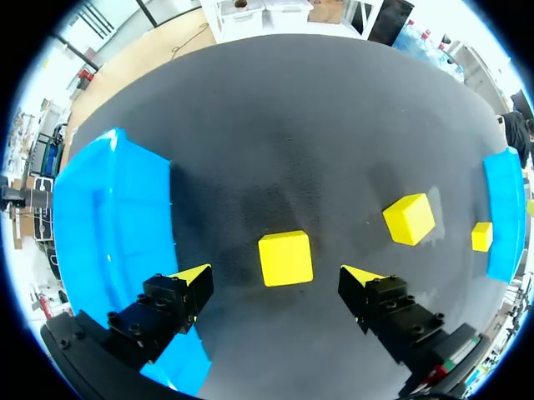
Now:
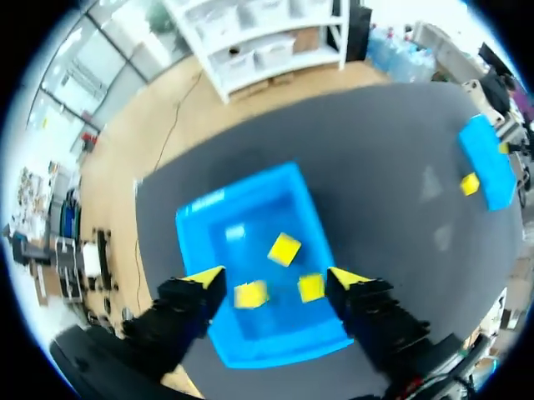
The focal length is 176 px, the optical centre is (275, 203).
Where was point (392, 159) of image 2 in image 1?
[377, 150]
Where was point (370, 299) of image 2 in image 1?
on the gripper
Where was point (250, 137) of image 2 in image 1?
[161, 82]
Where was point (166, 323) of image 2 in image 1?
on the gripper
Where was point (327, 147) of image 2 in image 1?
[251, 101]
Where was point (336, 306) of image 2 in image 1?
on the gripper
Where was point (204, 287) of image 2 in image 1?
on the gripper
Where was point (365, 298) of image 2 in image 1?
on the gripper
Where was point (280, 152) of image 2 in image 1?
[179, 104]
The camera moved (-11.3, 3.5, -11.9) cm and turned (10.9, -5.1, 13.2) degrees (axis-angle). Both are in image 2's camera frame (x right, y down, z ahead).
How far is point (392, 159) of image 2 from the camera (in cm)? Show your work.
Match in image 1: (377, 150)
Lens distortion: too large to triangulate
Depth by eye ≈ 25.1 cm
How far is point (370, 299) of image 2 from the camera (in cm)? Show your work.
Match in image 1: it moves with the camera, so can't triangulate
Depth by eye ≈ 7.1 cm
